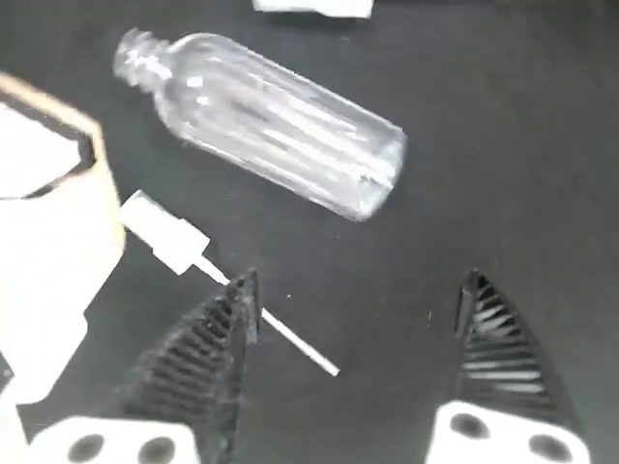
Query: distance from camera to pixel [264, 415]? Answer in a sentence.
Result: Pixel [264, 415] has a depth from the camera of 0.279 m.
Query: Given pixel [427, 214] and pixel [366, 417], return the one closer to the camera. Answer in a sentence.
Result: Between pixel [427, 214] and pixel [366, 417], the lens is nearest to pixel [427, 214].
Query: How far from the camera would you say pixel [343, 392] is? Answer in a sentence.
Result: Looking through the camera, pixel [343, 392] is about 0.275 m away.
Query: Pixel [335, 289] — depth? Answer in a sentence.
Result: Measured from the camera, pixel [335, 289] is 0.241 m away.
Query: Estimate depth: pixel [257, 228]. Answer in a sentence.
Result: Pixel [257, 228] has a depth from the camera of 0.222 m.
